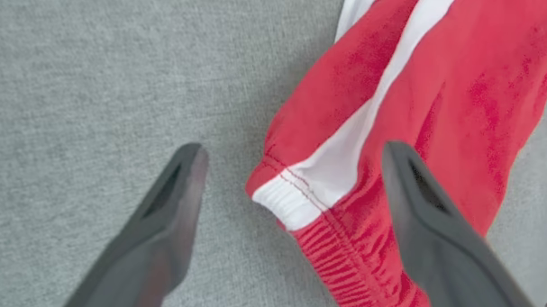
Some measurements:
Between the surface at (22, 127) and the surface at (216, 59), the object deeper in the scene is the surface at (216, 59).
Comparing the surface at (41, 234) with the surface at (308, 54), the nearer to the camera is the surface at (41, 234).
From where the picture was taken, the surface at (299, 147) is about 6 in away.
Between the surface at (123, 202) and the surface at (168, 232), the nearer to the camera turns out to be the surface at (168, 232).
